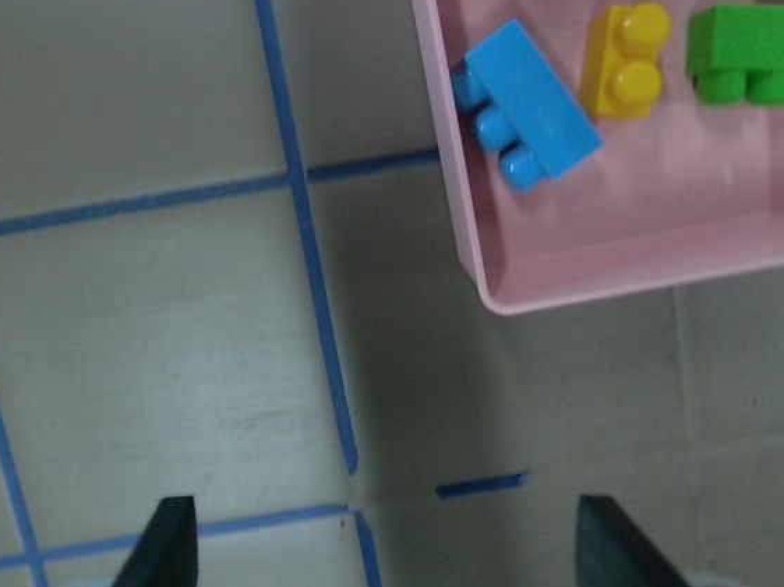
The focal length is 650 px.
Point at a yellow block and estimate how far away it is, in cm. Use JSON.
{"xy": [627, 36], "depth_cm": 37.9}
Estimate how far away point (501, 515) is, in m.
0.462
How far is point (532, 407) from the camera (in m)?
0.451
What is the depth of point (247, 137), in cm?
42.5
